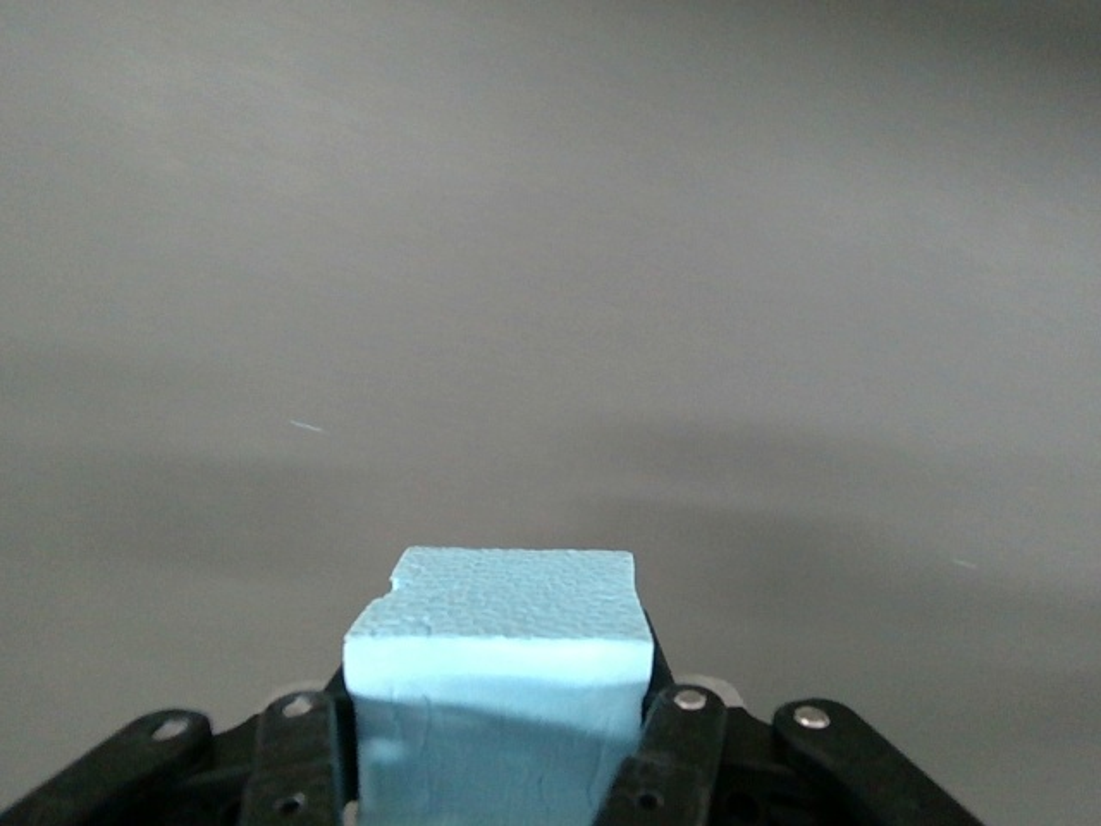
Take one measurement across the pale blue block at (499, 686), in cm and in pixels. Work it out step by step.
Real span: about 5.5 cm
Edges: (348, 686), (647, 686)
Apparent span = 647 - 348 = 299 px
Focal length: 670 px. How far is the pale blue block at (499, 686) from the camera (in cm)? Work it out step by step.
Distance = focal length * real span / apparent span = 670 * 5.5 / 299 = 12.3 cm
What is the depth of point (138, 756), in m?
0.10
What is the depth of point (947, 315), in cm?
39.2
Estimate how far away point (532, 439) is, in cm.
40.5
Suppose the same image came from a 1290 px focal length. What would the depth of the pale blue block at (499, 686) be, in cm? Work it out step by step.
Distance = focal length * real span / apparent span = 1290 * 5.5 / 299 = 23.7 cm
